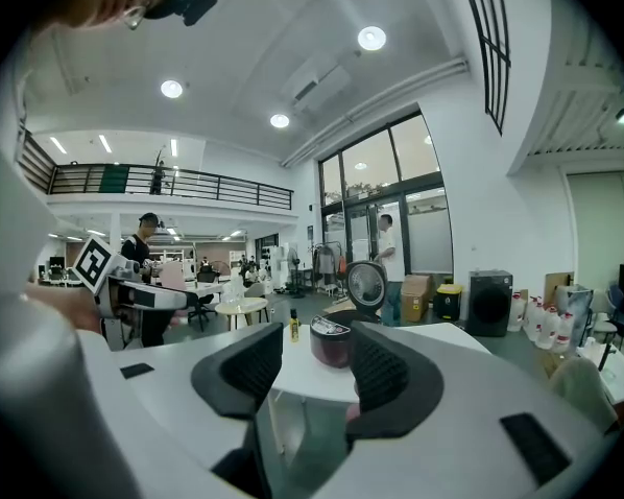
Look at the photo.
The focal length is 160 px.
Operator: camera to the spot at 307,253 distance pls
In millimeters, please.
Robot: 5013 millimeters.
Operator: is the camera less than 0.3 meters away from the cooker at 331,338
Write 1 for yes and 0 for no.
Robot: 0
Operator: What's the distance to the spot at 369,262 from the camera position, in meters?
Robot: 0.773 meters.
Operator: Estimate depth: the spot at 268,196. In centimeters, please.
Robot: 490.3 centimeters.
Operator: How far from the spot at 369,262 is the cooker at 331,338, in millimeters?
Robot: 414 millimeters.
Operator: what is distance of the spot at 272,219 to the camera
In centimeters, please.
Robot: 489.7 centimeters.
